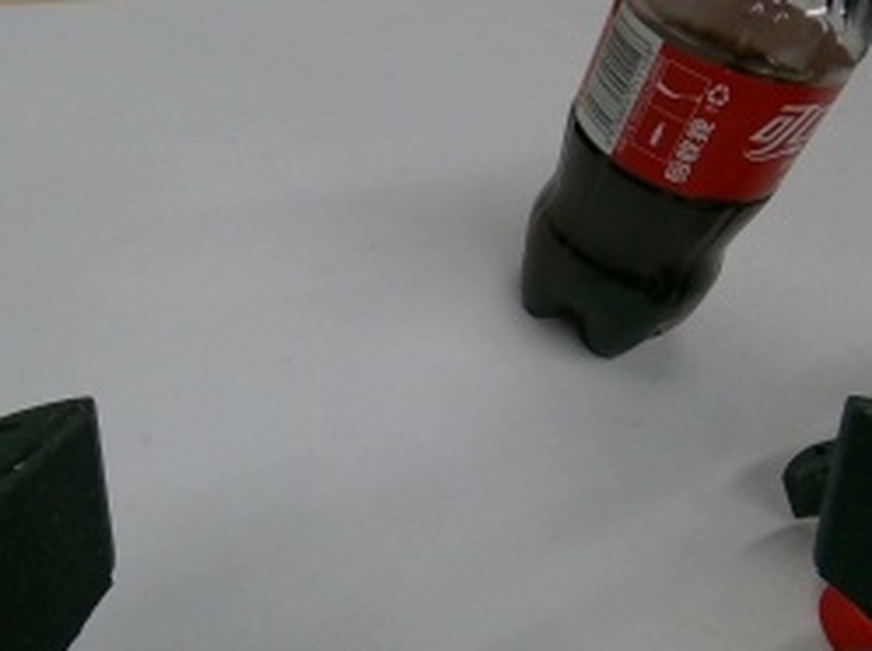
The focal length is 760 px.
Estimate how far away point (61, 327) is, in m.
0.21
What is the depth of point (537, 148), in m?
0.32
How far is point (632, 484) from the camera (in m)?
0.22
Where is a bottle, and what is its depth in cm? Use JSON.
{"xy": [716, 78], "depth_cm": 17.6}
